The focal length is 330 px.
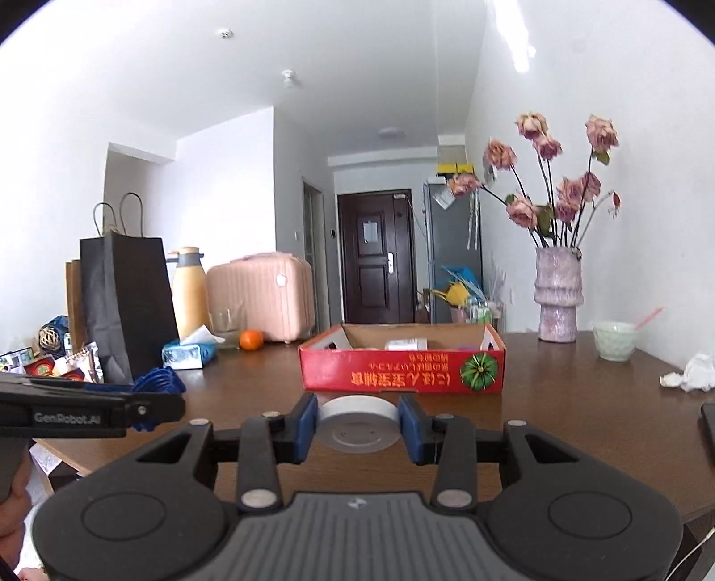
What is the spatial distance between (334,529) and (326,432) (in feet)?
0.264

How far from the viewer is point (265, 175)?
2.909m

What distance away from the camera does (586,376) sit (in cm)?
47.6

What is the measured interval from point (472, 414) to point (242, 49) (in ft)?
8.919

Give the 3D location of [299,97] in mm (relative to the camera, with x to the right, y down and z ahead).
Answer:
(-577, -2174, 2632)

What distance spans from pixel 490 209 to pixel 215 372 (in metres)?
2.533

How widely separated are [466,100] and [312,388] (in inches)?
126.44

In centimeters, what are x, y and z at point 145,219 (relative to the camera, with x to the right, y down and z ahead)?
(-255.5, -123.8, 324.7)

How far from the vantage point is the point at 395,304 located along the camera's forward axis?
5.036 m

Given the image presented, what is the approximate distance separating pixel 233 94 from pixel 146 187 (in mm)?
1699

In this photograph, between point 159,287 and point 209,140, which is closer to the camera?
point 159,287

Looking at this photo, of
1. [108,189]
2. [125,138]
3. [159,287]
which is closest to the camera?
[159,287]

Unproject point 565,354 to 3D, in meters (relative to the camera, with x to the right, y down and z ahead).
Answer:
(0.448, 0.067, 0.621)

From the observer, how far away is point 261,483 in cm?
6.1

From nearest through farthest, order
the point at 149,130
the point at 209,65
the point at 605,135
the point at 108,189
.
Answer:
1. the point at 605,135
2. the point at 209,65
3. the point at 149,130
4. the point at 108,189

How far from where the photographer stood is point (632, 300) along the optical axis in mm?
623

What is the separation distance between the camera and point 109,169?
311.7 centimetres

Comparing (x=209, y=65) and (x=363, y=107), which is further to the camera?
(x=363, y=107)

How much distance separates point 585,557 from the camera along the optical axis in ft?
0.111

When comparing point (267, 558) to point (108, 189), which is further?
point (108, 189)

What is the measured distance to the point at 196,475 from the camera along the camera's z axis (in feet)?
0.214

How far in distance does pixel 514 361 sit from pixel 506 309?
169.7cm

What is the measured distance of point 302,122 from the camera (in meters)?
3.241
